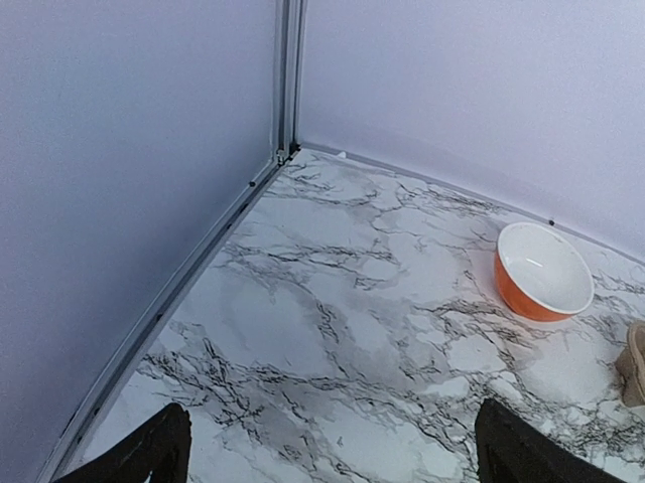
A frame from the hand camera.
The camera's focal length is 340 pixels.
Camera distance of pixel (502, 324)? A rough figure will do. Tell me briefly. 300 mm.
Can you tell how far pixel (243, 233) is from the camera? A rough figure will do. Tell me briefly. Pixel (243, 233) sits about 352 mm away.
What margin of depth does pixel (522, 182) have over pixel (472, 326)? A rough figure will do. Tell me briefly. Looks like 140 mm.
610 mm — is pixel (621, 290) closer than that to the camera? True or false? true
Pixel (138, 160) vs pixel (299, 192), which is nearer the lens? Tell me briefly. It's pixel (138, 160).
